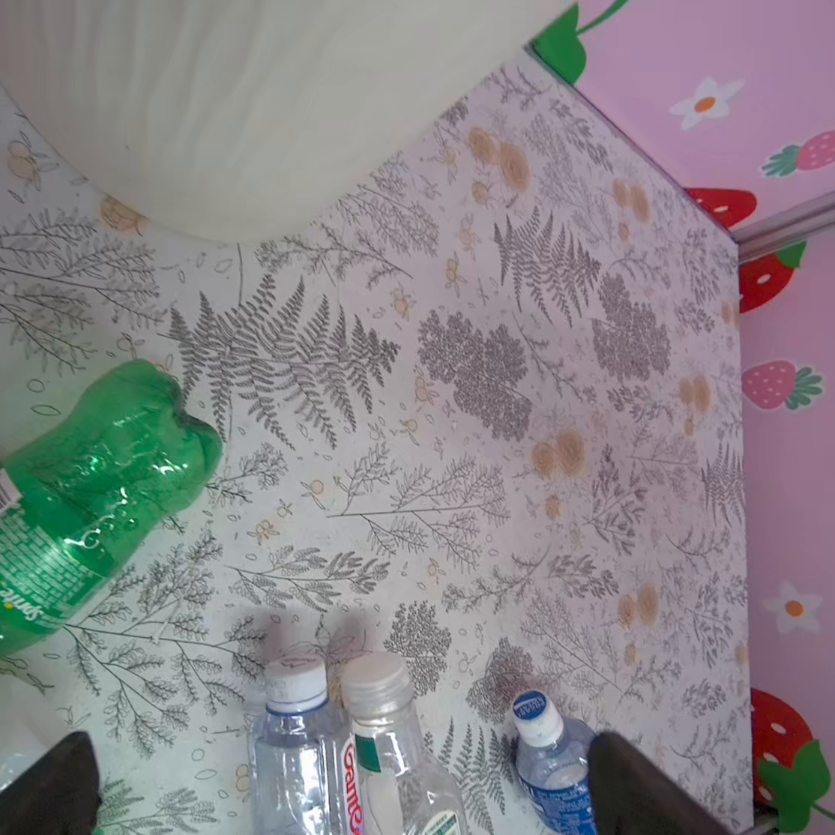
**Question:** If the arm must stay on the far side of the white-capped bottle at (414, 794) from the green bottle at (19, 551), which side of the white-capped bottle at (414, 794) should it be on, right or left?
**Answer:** right

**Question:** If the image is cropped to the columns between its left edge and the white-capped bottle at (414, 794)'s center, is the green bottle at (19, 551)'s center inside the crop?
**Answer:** yes

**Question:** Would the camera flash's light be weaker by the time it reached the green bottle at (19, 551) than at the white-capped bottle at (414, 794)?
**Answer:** no

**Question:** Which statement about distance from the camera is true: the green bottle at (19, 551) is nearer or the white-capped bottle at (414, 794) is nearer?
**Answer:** the green bottle is nearer

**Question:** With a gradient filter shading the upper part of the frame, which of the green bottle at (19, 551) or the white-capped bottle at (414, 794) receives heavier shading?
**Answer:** the green bottle

